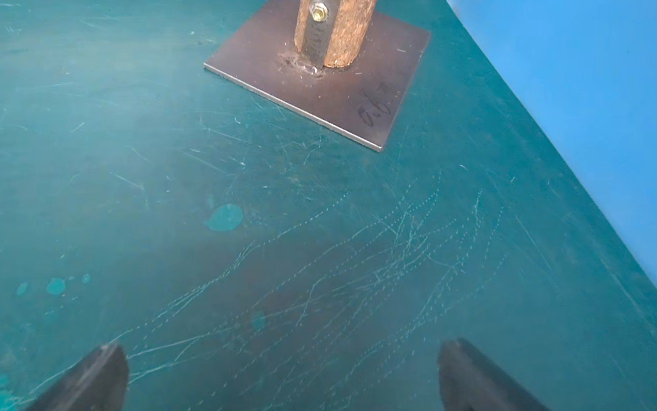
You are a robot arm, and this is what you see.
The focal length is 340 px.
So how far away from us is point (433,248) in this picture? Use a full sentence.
Seen from the camera, point (433,248) lies at a depth of 22.0 cm.
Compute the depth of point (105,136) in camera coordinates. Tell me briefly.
The range from the camera to point (105,136) is 20.1 cm.
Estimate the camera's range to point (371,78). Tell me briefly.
The camera's distance to point (371,78) comes out to 28.7 cm.
